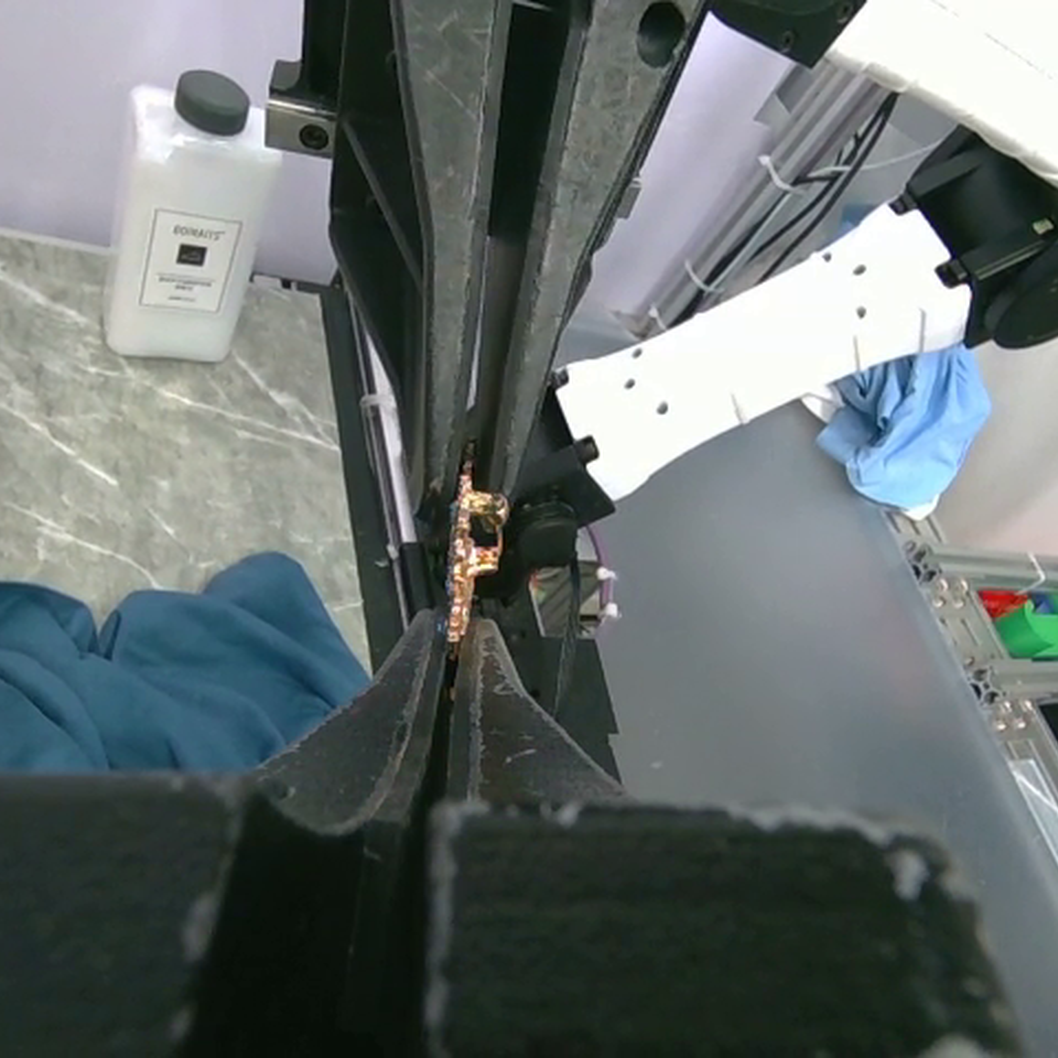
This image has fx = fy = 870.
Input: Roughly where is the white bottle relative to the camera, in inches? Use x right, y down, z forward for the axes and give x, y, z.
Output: (-6.1, -7.4, 17.5)
